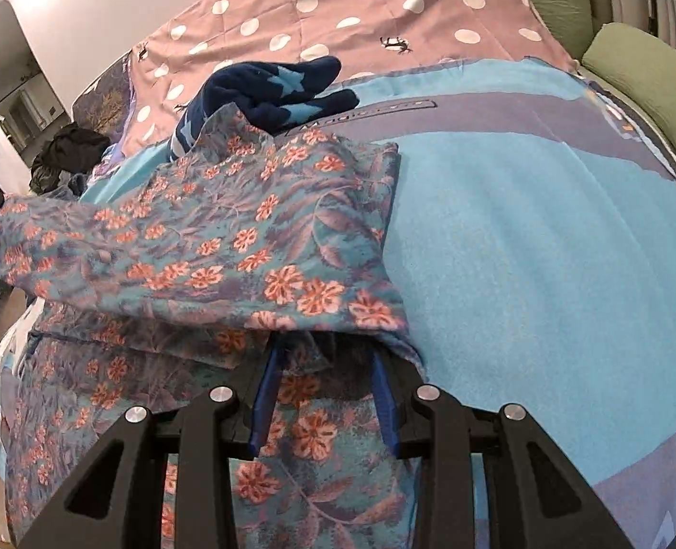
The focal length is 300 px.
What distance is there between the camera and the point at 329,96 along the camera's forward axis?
34.5 cm

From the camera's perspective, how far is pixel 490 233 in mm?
144

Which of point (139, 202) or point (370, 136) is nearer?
point (370, 136)

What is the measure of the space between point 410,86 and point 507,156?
403 mm

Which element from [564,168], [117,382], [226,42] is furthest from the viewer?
[226,42]

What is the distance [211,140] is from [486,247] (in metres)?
0.290

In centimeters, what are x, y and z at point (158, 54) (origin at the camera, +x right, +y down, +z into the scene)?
(-67.9, -83.8, 72.1)

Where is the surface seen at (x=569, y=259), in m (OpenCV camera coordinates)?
(0.127, -0.007, 0.124)

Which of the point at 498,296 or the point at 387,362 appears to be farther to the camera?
the point at 498,296

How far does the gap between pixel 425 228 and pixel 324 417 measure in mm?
110

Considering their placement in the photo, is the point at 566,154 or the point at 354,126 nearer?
the point at 566,154

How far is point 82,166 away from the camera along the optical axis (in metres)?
0.758

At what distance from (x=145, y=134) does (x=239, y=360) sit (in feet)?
3.226

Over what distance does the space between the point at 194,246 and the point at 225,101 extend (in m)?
0.187

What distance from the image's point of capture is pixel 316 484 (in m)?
0.090

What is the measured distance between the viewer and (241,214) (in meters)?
0.190

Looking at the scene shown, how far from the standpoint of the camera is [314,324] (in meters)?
0.099

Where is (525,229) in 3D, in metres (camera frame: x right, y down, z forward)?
(0.107, -0.024, 0.141)

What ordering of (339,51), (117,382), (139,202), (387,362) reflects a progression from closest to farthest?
(387,362)
(117,382)
(139,202)
(339,51)

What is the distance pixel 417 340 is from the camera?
0.397ft

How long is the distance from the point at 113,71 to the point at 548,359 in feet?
5.137

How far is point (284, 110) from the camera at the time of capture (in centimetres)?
29.8

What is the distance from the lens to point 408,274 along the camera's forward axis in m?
0.142
